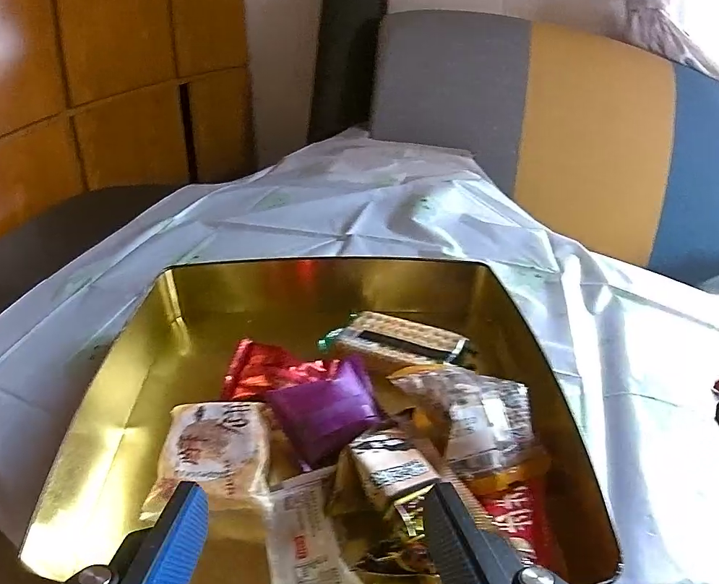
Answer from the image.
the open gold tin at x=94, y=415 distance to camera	0.224 m
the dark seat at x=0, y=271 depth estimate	0.484 m
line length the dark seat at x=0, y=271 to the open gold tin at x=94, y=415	0.451 m
